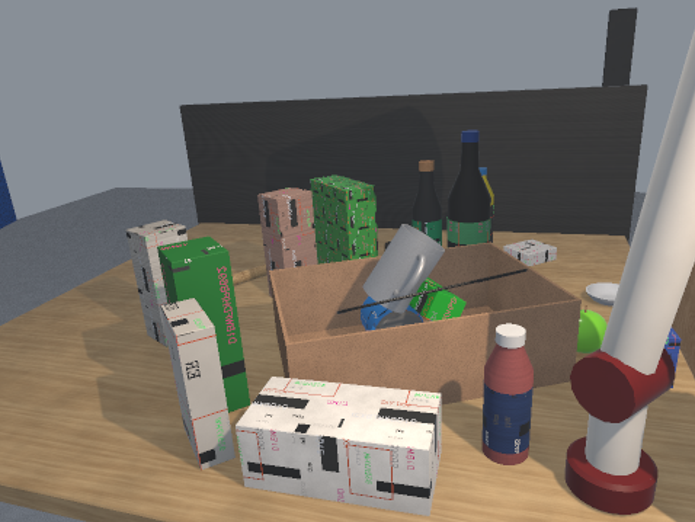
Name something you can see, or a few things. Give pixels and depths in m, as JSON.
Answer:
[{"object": "box", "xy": [343, 444], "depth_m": 0.534}, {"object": "mug", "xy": [403, 268], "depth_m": 0.739}]

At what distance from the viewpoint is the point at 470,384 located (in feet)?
2.325

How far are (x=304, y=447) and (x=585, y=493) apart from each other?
0.278 meters

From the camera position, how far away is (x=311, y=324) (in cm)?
91.8

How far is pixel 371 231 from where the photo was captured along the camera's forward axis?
1.015 m

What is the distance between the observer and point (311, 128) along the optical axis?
1.452 m

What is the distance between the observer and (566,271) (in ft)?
3.666

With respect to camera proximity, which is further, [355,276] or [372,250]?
[372,250]

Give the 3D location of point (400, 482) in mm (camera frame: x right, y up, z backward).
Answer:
(51, -214, -531)

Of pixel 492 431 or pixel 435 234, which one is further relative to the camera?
pixel 435 234

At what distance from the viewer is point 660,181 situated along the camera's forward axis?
16.65 inches

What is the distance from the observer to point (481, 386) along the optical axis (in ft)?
2.341

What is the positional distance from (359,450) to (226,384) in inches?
9.67

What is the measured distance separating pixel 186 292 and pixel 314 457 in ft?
0.803

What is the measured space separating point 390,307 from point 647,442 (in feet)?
1.125

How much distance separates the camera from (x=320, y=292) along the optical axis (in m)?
0.903

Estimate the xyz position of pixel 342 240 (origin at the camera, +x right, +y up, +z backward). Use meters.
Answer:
(-0.009, 0.038, -1.019)

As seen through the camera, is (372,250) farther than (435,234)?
No
